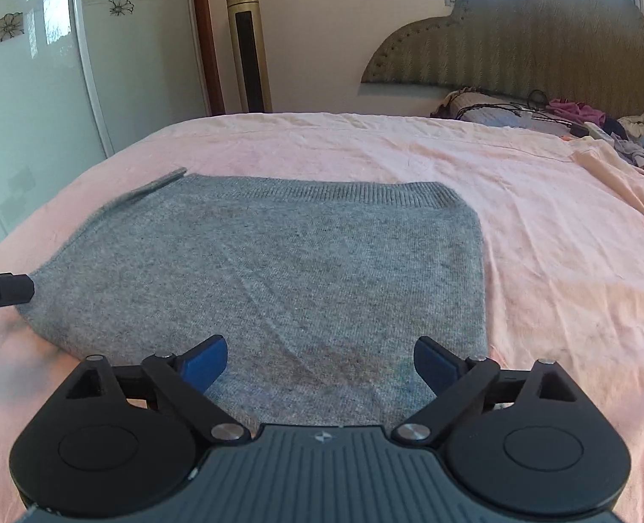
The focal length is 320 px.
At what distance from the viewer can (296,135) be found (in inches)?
20.98

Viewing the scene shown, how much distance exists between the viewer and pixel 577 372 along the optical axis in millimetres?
143

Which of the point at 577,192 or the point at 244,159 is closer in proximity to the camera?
the point at 577,192

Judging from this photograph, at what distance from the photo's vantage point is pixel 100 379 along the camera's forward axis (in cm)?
6.6

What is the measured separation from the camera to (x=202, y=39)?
1209 millimetres

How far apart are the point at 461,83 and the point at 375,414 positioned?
140.1 centimetres

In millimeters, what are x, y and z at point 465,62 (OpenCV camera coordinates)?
(605, -844, 1049)

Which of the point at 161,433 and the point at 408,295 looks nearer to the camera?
the point at 161,433

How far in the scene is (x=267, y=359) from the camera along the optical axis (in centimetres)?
18.2

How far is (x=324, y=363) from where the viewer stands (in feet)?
0.581

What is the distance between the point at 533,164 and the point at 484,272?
0.316 metres

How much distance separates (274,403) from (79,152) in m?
1.018

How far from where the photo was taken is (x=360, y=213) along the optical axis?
0.914 ft

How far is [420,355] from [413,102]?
1.396m

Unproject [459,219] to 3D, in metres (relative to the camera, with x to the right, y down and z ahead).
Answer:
(0.119, -0.037, 0.255)

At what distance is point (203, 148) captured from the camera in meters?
0.535

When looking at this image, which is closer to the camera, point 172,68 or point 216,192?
point 216,192
